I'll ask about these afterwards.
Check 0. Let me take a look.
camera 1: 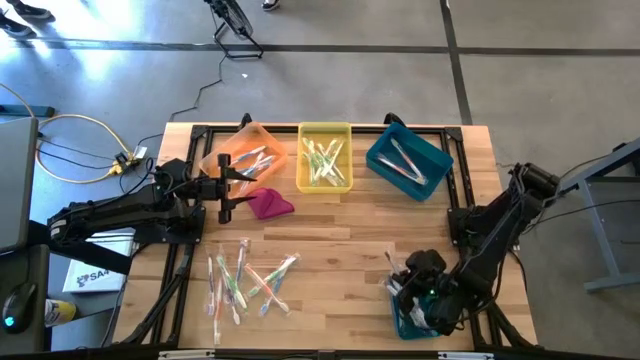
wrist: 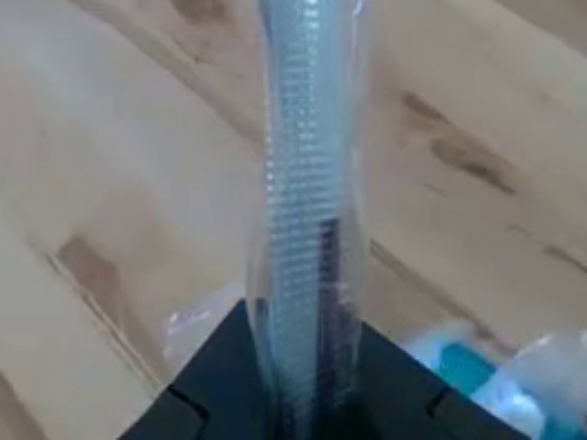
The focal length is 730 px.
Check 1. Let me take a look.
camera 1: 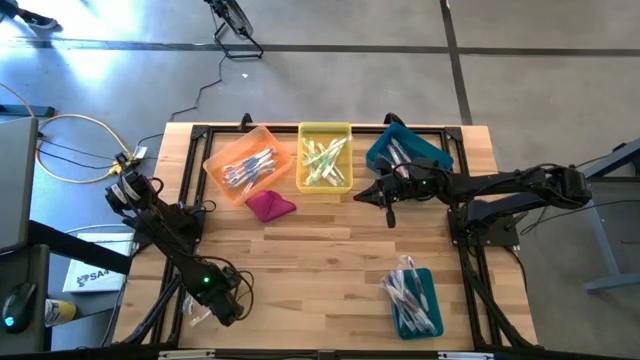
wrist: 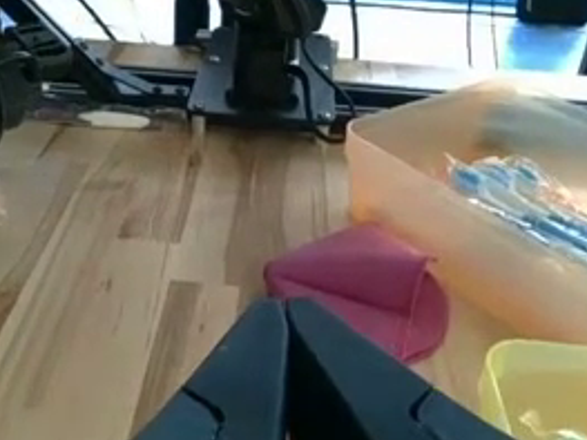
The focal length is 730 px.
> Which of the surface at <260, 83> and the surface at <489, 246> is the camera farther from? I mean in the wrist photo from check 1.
The surface at <260, 83> is deeper.
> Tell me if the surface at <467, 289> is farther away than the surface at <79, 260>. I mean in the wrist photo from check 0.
no
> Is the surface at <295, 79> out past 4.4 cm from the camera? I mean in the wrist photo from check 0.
yes
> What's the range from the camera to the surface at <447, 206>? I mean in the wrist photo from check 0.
Its depth is about 24.1 cm.
